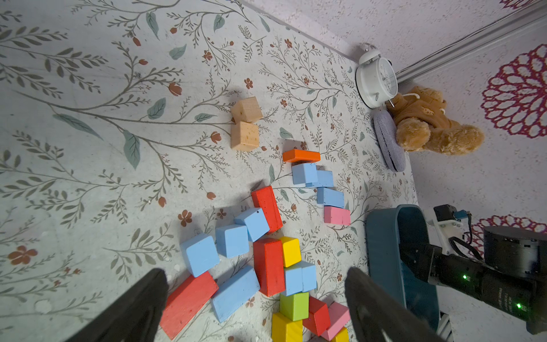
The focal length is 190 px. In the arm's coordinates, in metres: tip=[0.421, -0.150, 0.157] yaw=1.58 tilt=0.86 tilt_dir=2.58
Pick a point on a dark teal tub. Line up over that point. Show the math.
Dark teal tub: pixel (382, 251)
Spot straight below the gripper: (195, 244)
Gap right in the picture ≈ 0.373 m
Gap up in the picture ≈ -0.040 m
Picture right, in the arm's axes = (cos(yaw), sin(yaw)) = (cos(1.58), sin(1.58)) = (-0.009, 1.000)
Picture up, in the arm's axes = (-sin(yaw), cos(yaw)) = (-1.000, -0.009)
Move = gap right * picture right + gap up * picture up = 0.373 * (-0.009, 1.000) + (-0.040) * (-1.000, -0.009) = (0.037, 0.373) m
Goal = tip + move = (0.421, -0.150) + (0.037, 0.373) = (0.458, 0.223) m
Length of the move = sqrt(0.037^2 + 0.373^2) = 0.375 m
Lined up already (within 0.02 m)? 0.375 >= 0.02, so no
